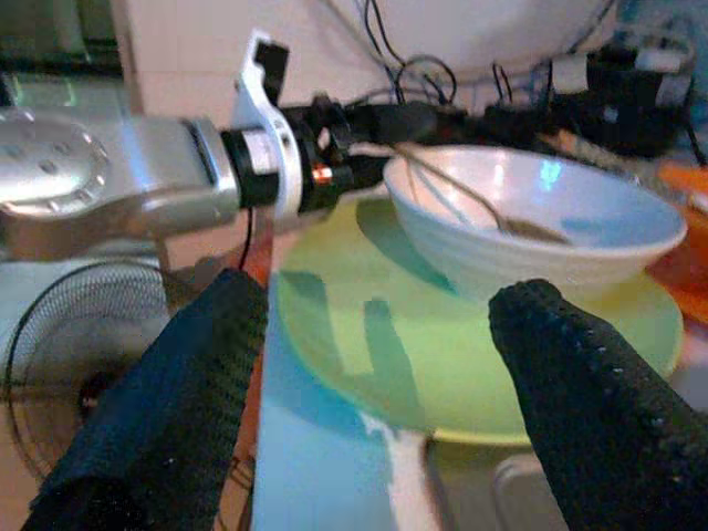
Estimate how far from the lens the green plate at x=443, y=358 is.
~0.215m
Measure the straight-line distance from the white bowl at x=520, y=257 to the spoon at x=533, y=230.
~0.107m
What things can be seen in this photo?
There is a silver robot arm, a white bowl with a spoon in it, a green plate, a fan, some cables and two dark gripper fingers.
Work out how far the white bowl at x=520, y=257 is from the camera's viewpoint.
~0.185m
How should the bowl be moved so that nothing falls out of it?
Keep it level and move slowly.
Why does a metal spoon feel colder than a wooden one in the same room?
Metal conducts heat away from your hand faster than wood does.
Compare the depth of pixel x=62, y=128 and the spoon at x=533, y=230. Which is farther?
The spoon at x=533, y=230
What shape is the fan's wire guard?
The fan's wire guard is round.
